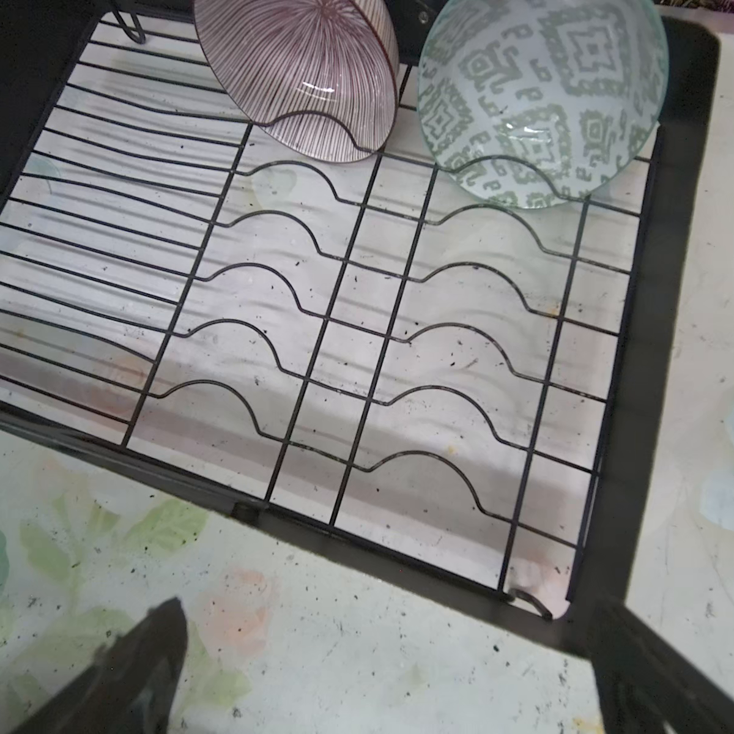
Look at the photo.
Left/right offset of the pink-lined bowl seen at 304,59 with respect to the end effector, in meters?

left by 0.049 m

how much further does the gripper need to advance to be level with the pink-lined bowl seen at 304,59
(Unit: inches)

10.0 in

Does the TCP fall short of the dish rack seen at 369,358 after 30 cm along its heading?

no

